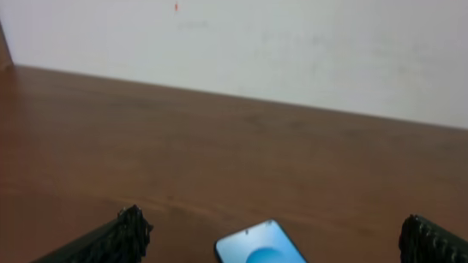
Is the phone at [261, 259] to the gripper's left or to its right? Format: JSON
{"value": "left"}

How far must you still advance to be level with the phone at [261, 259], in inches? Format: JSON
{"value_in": 5}

